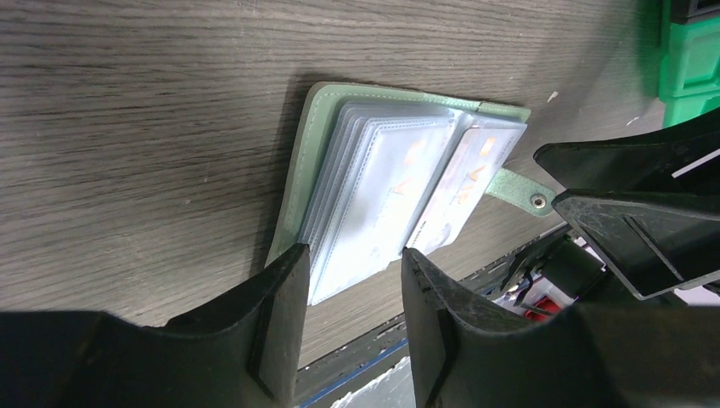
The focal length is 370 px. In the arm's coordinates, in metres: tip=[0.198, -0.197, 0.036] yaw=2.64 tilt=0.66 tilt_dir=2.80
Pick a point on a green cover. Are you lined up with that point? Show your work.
Green cover: pixel (329, 95)
Spot straight below the gripper: (340, 236)
Offset right in the image ≈ 0.004 m
Offset up in the image ≈ 0.058 m
Image right, in the arm's axes = (cos(yaw), sin(yaw)) = (cos(2.64), sin(2.64)) = (-0.877, 0.481)
Image up, in the arm's axes = (-sin(yaw), cos(yaw)) = (-0.481, -0.877)
Move = offset right × image right + offset up × image up = 0.004 × (-0.877, 0.481) + 0.058 × (-0.481, -0.877) = (-0.031, -0.049) m
New position = tip + move = (0.198, -0.197) + (-0.031, -0.049) = (0.167, -0.246) m
Length of the move = √((-0.031)² + (-0.049)²) = 0.058 m
Lined up (within 0.02 m)? 0.058 ≥ 0.02, so no
